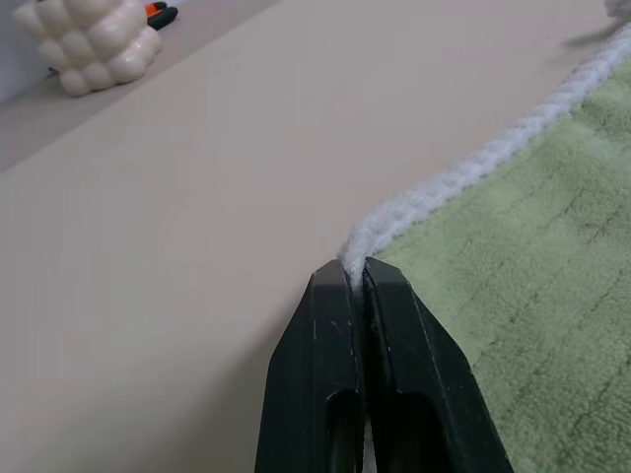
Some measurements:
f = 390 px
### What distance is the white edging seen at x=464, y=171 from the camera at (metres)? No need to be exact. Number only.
0.13

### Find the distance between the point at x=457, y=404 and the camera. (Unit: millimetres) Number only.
57

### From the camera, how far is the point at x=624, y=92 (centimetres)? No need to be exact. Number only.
14

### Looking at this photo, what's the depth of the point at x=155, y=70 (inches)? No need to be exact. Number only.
15

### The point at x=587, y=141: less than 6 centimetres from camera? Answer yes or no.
no

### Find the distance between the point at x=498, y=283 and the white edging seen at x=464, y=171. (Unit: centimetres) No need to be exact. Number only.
4

